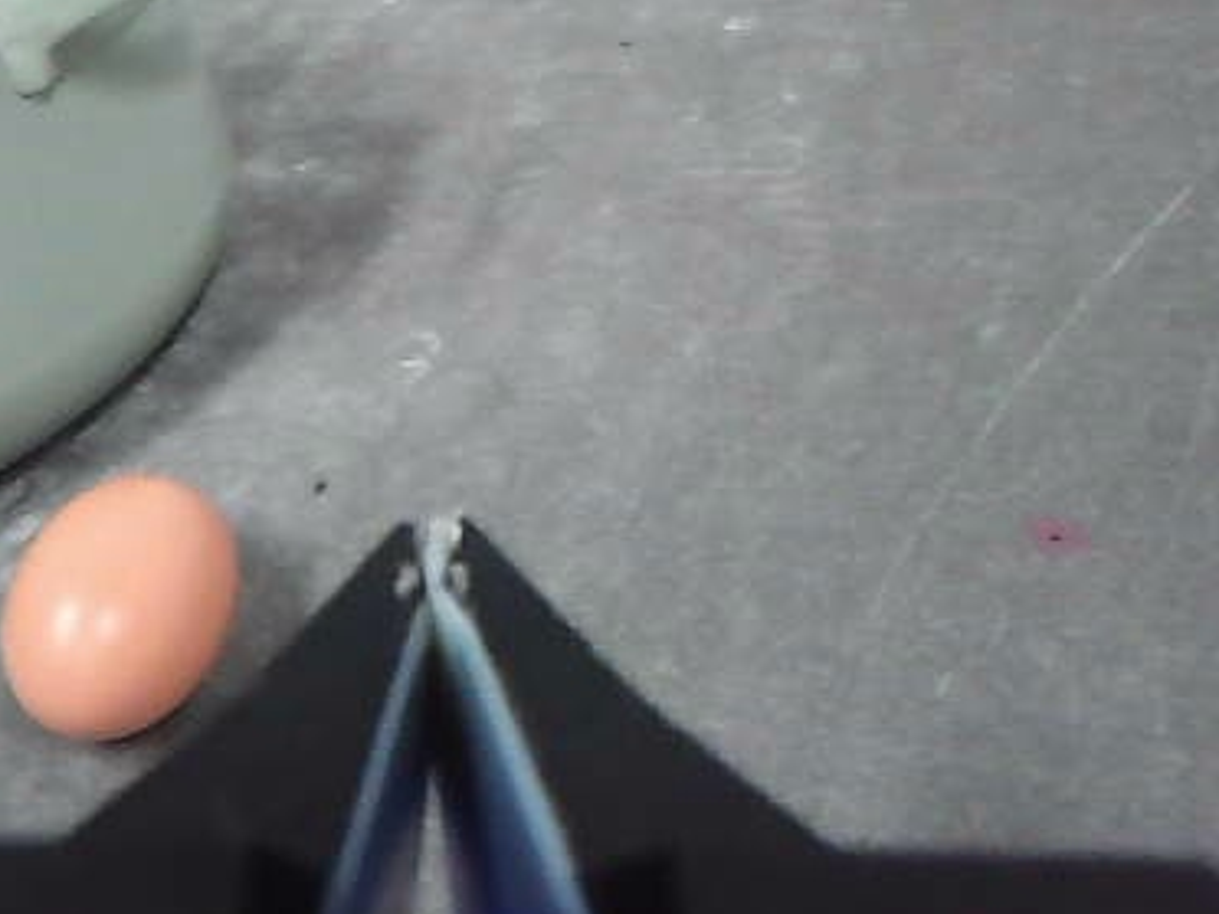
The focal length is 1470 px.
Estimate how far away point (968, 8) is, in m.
0.49
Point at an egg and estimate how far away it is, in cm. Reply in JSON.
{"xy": [122, 591], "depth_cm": 27.9}
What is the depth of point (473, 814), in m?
0.10
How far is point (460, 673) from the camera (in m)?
0.10
